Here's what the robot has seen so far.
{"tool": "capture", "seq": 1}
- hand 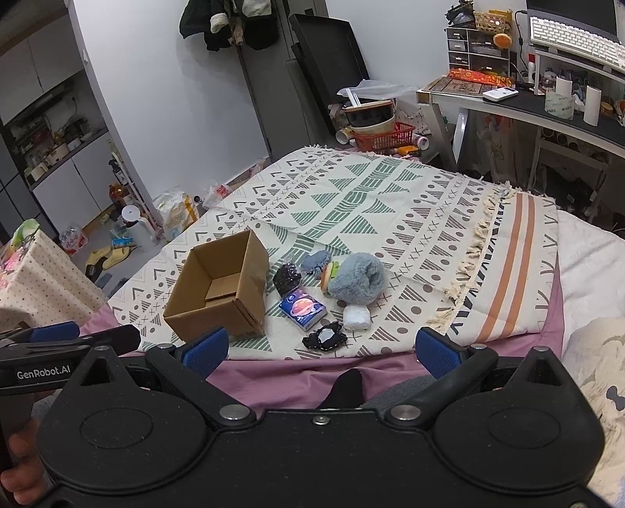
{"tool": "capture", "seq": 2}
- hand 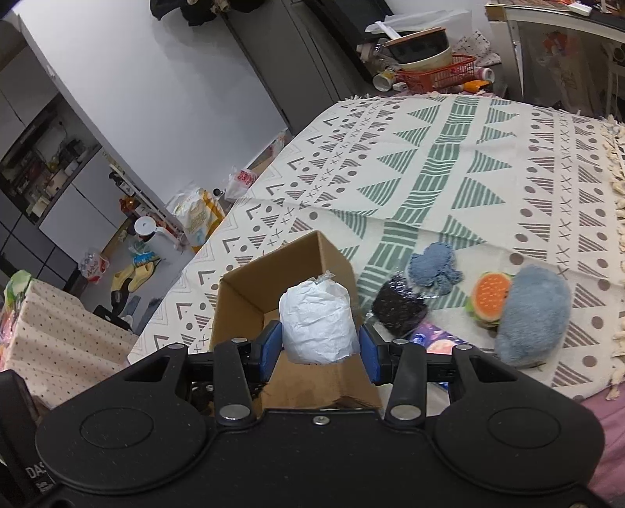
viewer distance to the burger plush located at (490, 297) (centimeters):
25.7
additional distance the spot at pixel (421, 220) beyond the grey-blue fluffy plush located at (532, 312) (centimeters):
17.4
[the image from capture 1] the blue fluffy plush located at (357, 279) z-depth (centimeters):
44.2
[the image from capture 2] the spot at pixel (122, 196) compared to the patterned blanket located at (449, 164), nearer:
patterned blanket located at (449, 164)
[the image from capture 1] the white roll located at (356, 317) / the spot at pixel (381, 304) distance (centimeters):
5.9
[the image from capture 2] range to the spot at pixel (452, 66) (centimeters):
53.8
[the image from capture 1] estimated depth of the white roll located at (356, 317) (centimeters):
44.9
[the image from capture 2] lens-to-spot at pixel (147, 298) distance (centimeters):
140.1
